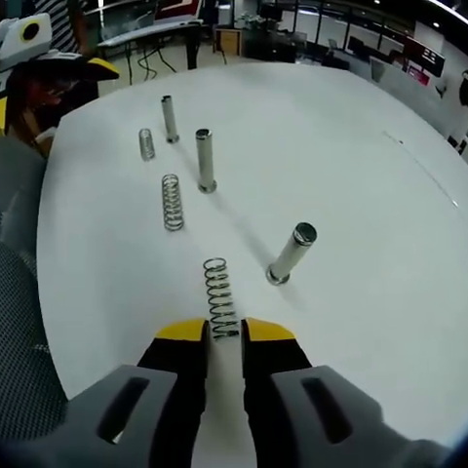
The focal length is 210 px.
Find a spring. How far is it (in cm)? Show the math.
Location: (223, 321)
Endpoints: (208, 300), (231, 295)
Size in the image = √((231 − 208)² + (300 − 295)²) = 24 px
Real size ≈ 1.5 cm
Depth = focal length × real size / size in the image = 210 × 1.5 / 24 = 13.1 cm
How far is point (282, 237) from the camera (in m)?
0.153
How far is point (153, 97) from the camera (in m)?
0.322
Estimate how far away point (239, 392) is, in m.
0.095
